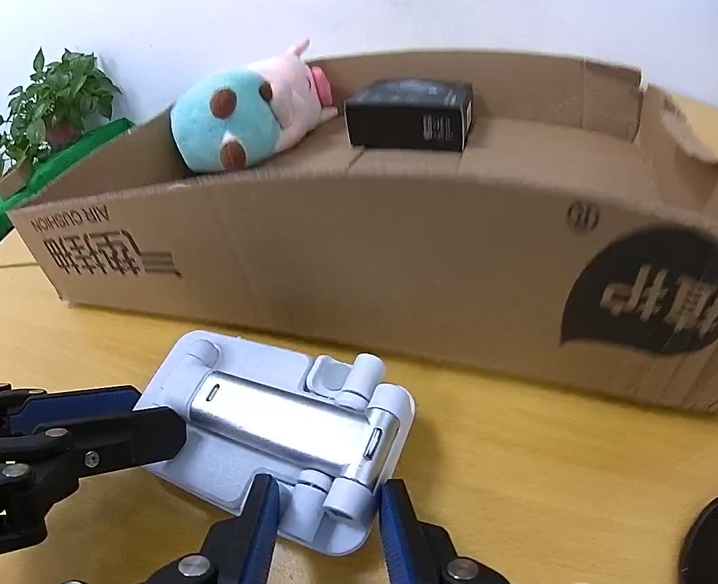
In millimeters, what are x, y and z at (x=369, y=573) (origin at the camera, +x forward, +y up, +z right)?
(114, -91, 5)

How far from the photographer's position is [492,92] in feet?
1.28

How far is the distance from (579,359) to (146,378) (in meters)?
0.21

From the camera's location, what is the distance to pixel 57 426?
94 millimetres

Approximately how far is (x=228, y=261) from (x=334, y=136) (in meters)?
0.27

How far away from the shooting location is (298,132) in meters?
0.38

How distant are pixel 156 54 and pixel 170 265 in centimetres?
114.9

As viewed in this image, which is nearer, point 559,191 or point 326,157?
point 559,191

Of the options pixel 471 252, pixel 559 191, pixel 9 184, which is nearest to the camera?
pixel 559 191

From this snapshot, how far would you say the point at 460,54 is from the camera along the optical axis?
378 mm

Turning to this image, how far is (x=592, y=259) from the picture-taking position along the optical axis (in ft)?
0.38

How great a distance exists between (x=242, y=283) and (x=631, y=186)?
29.8 cm

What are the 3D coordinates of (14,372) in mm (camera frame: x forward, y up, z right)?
(228, -45, -256)

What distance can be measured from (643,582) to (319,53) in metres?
1.07

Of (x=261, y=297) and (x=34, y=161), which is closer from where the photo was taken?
(x=261, y=297)

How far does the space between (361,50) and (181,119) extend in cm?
70.4

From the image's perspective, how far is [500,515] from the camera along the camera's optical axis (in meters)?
0.12

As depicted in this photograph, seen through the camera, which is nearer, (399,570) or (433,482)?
(399,570)

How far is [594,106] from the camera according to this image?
35.2cm

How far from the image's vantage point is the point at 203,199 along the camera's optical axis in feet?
0.51

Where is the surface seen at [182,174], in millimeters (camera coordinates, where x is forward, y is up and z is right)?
(380, 125, -172)

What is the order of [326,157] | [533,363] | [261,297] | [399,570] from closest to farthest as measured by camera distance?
[399,570] → [533,363] → [261,297] → [326,157]

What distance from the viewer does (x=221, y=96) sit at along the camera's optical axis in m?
0.28
